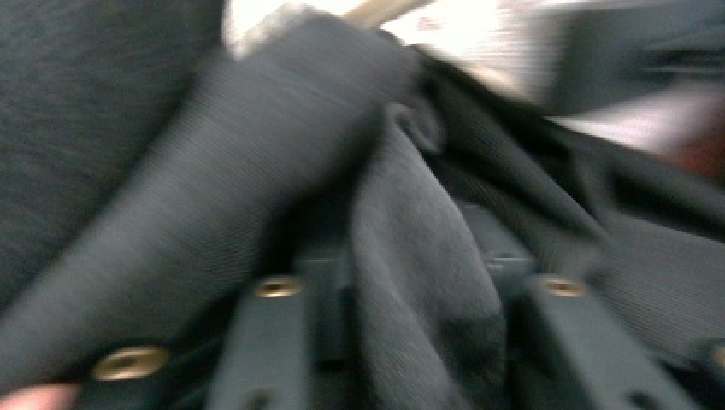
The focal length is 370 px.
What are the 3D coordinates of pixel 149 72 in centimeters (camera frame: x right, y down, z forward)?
(-4.8, -3.0, 8.4)

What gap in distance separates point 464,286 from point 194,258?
5.8cm

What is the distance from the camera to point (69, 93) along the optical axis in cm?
7.9

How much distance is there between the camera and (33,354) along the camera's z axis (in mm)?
68

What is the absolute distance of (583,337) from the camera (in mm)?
64

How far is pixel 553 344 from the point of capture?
65 mm

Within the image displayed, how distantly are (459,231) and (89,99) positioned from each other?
0.284 ft

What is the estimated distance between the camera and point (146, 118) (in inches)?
3.32

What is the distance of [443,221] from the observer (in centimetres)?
8.3

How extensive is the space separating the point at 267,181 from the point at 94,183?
39mm

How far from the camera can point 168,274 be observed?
77 mm

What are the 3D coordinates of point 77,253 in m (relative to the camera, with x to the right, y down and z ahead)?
(-0.058, 0.010, 0.075)

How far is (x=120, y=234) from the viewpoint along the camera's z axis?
7.6cm

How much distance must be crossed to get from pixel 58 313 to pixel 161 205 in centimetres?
2.7
